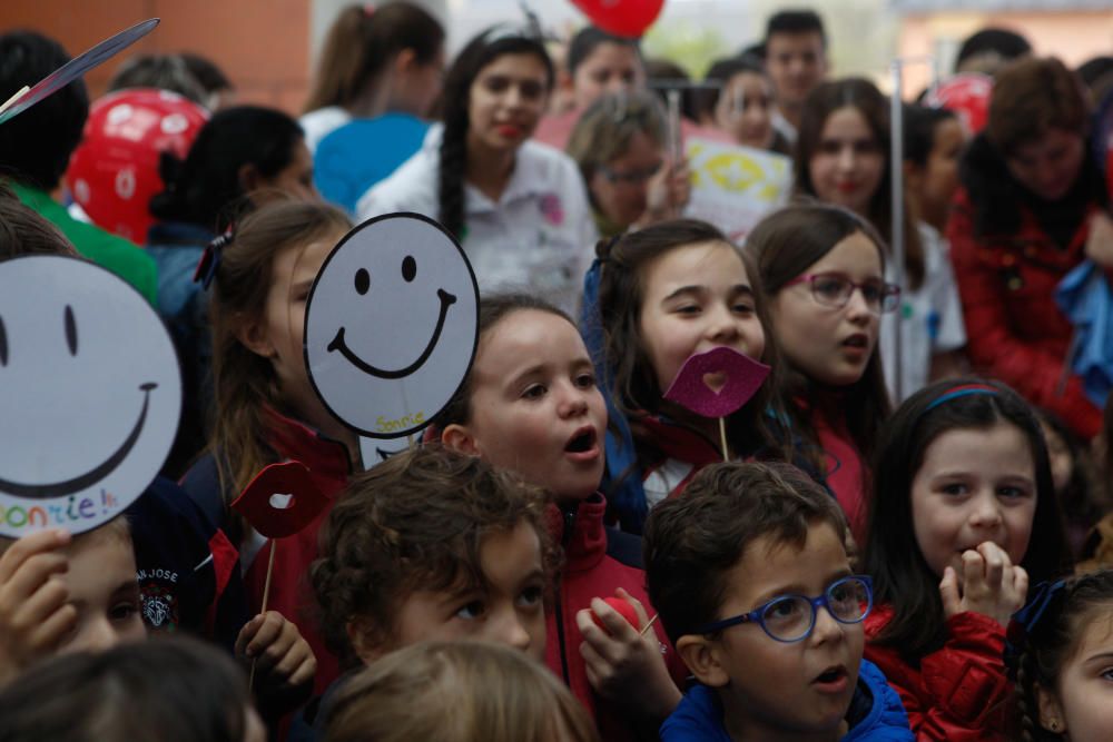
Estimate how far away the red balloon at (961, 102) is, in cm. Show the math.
Endpoints: (928, 88), (985, 126)
Real size ≈ 31.2 cm
Size in pixels = √((985 − 928)² + (126 − 88)²) = 69 px
Focal length ≈ 1530 px
Depth = focal length × real size ÷ size in pixels = 1530 × 31.2 ÷ 69 = 691.8 cm
